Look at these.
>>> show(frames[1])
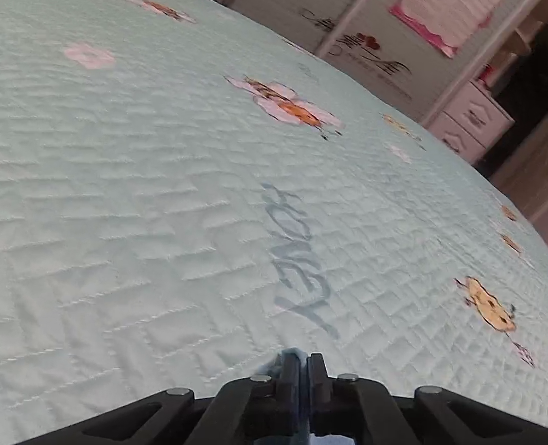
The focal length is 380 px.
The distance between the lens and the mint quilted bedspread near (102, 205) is 16.7 cm.
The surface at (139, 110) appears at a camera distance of 25.2 cm.
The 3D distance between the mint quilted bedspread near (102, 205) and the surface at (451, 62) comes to 195.5 cm.
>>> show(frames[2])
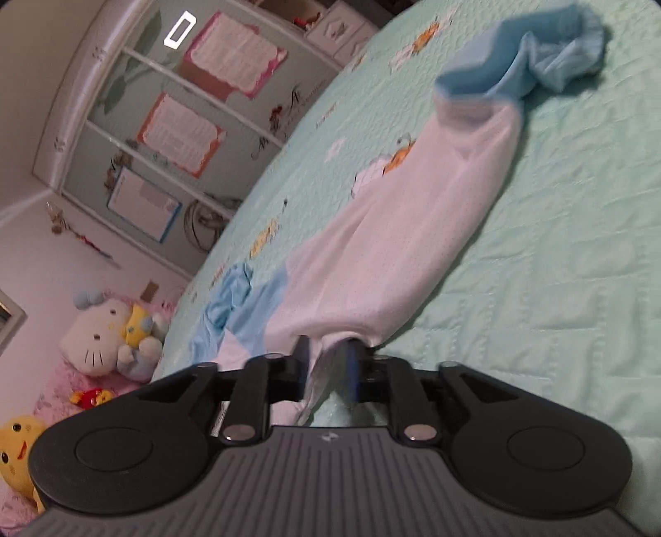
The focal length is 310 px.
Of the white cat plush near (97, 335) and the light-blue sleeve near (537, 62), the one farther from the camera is the white cat plush.
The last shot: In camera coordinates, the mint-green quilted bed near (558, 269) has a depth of 8.1 cm.
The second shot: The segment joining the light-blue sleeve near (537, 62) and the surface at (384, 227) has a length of 13.1 cm.
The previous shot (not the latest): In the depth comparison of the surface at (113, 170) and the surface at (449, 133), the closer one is the surface at (113, 170).
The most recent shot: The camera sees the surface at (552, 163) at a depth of 10.0 cm.
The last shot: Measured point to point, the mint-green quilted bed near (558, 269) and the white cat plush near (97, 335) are 159.4 cm apart.
